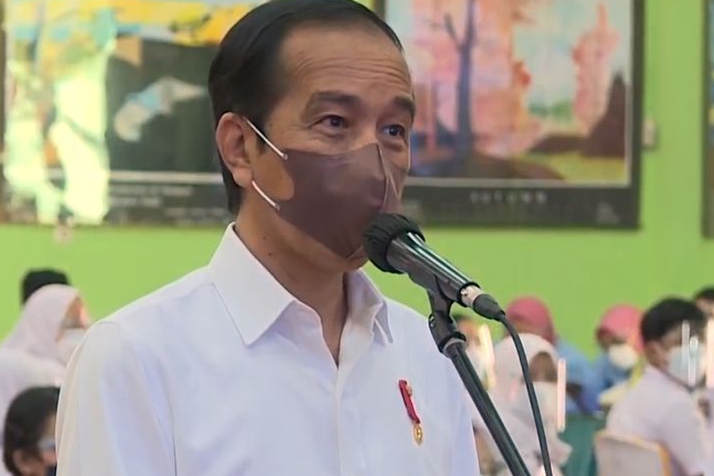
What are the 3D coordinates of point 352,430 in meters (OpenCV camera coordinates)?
(0.00, 0.18, 3.20)

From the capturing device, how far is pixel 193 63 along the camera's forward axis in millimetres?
15348

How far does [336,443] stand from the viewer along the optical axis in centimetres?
317

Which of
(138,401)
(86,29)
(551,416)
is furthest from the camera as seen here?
(86,29)

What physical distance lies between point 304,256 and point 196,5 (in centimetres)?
1222

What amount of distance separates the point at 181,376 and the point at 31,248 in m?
12.2

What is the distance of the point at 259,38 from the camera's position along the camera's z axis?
10.7 feet

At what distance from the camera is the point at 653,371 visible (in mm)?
13051

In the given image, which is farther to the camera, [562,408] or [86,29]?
[86,29]

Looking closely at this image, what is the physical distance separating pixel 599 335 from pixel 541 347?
3.28 meters

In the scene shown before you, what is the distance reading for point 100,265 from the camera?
50.5 ft

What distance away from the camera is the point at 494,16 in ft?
52.3

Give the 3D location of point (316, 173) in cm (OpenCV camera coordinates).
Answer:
(-4, -6, 314)

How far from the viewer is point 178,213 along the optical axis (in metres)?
15.4

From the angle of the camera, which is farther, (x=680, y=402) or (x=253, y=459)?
(x=680, y=402)

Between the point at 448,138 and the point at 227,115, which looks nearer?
the point at 227,115

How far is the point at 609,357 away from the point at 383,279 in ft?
5.12

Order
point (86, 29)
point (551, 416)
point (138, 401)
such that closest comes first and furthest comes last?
point (138, 401) → point (551, 416) → point (86, 29)

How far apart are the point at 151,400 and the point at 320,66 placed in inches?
15.1

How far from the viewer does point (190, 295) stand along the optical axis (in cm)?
323

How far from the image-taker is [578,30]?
52.8ft

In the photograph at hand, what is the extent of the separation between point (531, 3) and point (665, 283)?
1528mm

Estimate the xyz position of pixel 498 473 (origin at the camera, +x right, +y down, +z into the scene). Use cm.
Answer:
(41, 68, 958)
